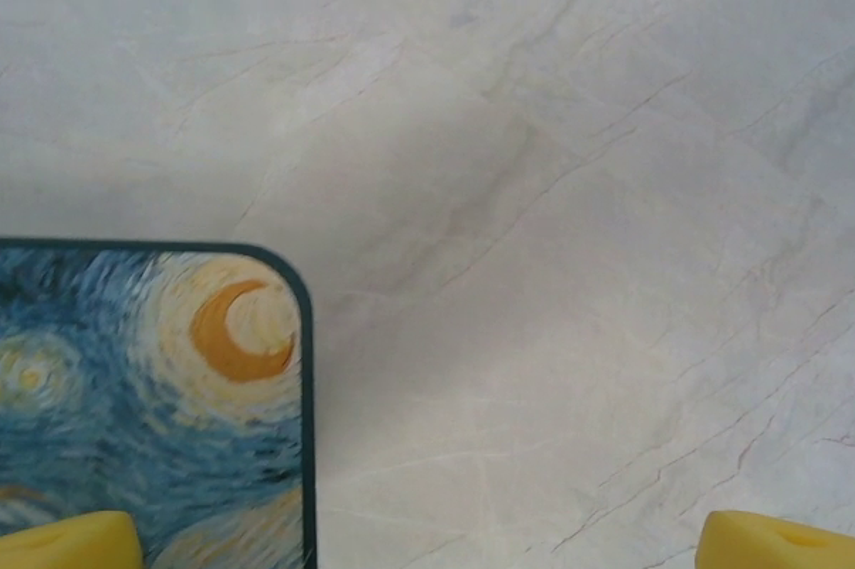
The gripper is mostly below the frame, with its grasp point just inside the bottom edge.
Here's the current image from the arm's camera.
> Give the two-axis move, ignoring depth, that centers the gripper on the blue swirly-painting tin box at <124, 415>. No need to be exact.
52 mm to the left, then 15 mm up
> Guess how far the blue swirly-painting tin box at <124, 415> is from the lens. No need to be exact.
99 mm
